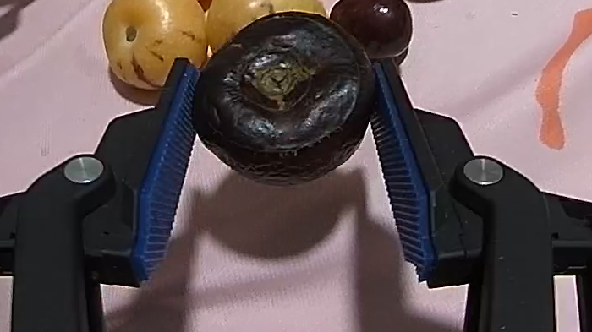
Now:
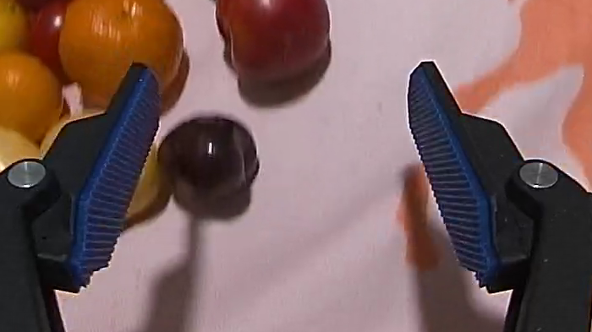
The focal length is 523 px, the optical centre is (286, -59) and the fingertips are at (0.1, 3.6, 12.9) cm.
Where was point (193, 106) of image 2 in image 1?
out of view
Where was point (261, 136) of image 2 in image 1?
[415, 17]
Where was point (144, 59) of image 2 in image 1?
out of view
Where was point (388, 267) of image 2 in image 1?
[526, 138]
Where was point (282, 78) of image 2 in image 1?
out of view
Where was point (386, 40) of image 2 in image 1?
out of view
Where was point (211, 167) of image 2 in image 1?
[387, 26]
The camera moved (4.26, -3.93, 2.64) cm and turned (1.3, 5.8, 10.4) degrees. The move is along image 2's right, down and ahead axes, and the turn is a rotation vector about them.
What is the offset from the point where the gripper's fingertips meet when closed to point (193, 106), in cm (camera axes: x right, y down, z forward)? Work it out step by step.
In image 1: out of view, so can't triangulate
Estimated depth ≈ 18.7 cm
Right of the camera ≈ -3.5 cm
Down from the camera ≈ 6.2 cm
From the fingertips = (right, down, depth) - fingertips = (-3.5, 6.2, 18.7) - (0.1, 3.6, 12.9) = (-3.6, 2.6, 5.8) cm
Is that point where the fingertips would close? no
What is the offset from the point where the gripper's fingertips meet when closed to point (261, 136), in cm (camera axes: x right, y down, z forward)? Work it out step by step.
In image 1: (415, 17)
Lens distortion: small
Without the rotation = (415, 17) rotated by (-1.3, -5.8, -10.4) degrees = (373, 8)
Disparity in y = 8 - 136 = -128 px
Pixels from centre = 8 - (-59) = 67 px
Depth = (focal length * move down - pixels from centre * move ahead) / disparity = (523 * (-3.93) - 67 * 2.64) / (-128) = (-2055.39 - 176.88) / (-128) = -2232.27 / (-128) = 17.4 cm
Right of the camera ≈ -0.9 cm
Down from the camera ≈ 6.9 cm
From the fingertips = (right, down, depth) - fingertips = (-0.9, 6.9, 17.4) - (0.1, 3.6, 12.9) = (-1.0, 3.3, 4.5) cm
Is that point where the fingertips would close? no
